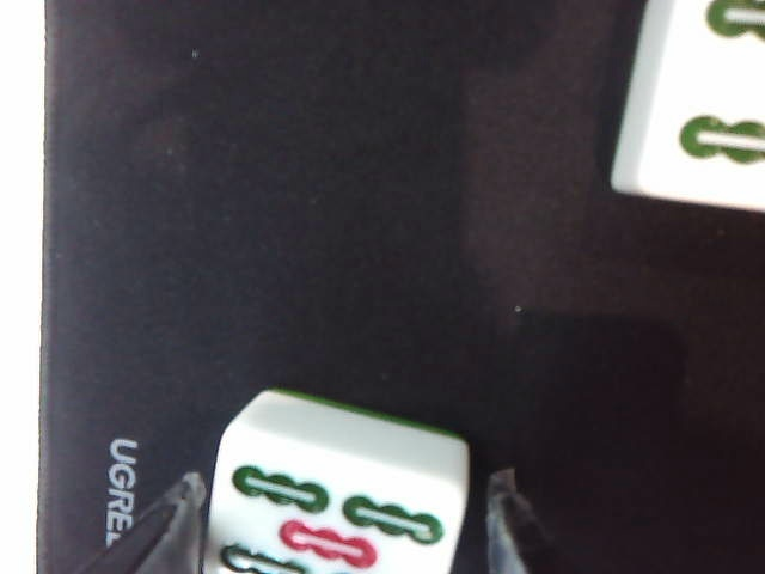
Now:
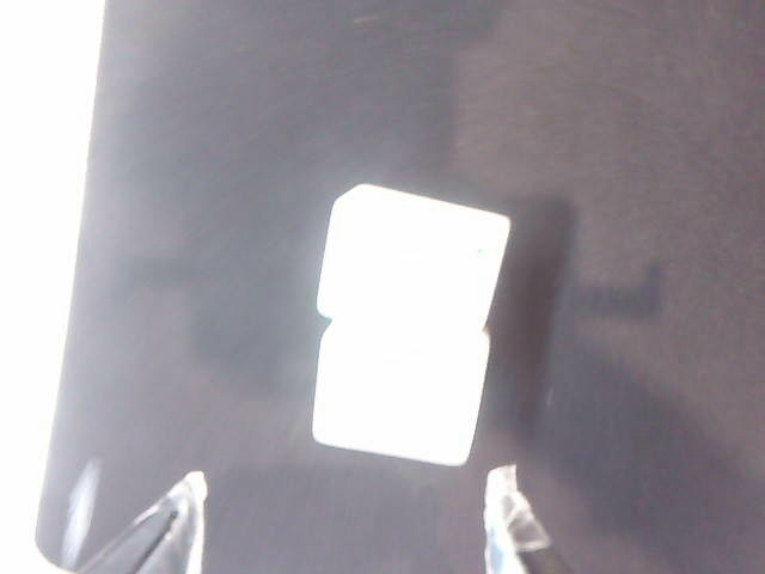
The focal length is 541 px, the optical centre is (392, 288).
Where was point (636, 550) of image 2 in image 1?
out of view
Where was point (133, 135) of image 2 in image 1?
out of view
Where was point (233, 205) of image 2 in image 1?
out of view
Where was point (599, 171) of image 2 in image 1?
out of view
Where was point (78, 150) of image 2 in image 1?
out of view
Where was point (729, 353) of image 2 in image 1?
out of view
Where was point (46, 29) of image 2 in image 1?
out of view
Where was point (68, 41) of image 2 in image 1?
out of view
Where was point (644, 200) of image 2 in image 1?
out of view
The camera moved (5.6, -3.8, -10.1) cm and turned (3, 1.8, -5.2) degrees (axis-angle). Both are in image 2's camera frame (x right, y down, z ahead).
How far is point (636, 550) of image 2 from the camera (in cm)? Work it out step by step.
Match in image 1: out of view, so can't triangulate
Estimated depth ≈ 19.6 cm
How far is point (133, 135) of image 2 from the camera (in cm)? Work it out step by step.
Match in image 1: out of view, so can't triangulate
Estimated depth ≈ 19.8 cm
